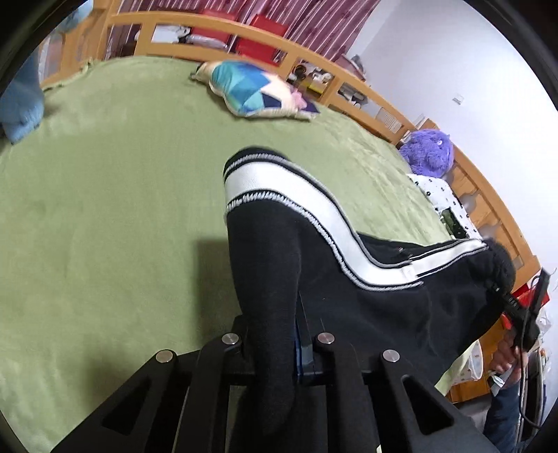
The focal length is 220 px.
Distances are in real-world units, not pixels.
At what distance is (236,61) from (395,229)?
683 mm

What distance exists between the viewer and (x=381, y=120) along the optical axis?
1.387 meters

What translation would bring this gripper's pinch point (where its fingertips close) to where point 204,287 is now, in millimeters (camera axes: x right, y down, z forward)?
(-67, 9, 64)

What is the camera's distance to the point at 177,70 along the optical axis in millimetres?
521

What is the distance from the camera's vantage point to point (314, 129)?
0.633 m

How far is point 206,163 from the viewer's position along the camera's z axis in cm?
30.3

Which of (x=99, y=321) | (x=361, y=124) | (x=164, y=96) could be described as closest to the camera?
(x=99, y=321)

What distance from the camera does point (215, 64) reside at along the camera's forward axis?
460mm

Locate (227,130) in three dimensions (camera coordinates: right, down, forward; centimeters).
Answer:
(-9.7, -23.0, 39.2)

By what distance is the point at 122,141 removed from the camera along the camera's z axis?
255 mm

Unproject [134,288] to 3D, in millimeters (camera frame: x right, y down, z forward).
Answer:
(-127, 41, 161)

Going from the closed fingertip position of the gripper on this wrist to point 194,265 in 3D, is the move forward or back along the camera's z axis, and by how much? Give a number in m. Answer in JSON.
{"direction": "forward", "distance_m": 0.073}

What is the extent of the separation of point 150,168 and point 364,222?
39.7 centimetres

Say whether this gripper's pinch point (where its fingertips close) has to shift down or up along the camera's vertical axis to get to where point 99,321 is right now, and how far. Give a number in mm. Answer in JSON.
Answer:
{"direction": "down", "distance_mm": 33}

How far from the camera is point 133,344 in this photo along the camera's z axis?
0.437 ft

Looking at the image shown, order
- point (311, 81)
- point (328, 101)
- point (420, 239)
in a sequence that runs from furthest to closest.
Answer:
point (311, 81) → point (328, 101) → point (420, 239)

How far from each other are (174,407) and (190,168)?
0.978ft

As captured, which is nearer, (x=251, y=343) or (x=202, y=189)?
(x=251, y=343)

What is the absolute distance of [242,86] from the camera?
42.9 centimetres

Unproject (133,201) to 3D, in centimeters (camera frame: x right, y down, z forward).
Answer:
(-16.6, -4.8, 21.0)

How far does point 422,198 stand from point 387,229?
65.6 cm

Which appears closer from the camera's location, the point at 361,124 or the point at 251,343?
the point at 251,343

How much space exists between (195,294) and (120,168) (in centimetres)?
20.9

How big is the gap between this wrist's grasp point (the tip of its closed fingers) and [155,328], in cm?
11.0

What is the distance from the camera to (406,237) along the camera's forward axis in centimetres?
46.9

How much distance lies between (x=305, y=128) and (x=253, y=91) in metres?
0.225

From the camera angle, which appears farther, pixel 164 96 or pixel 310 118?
pixel 310 118
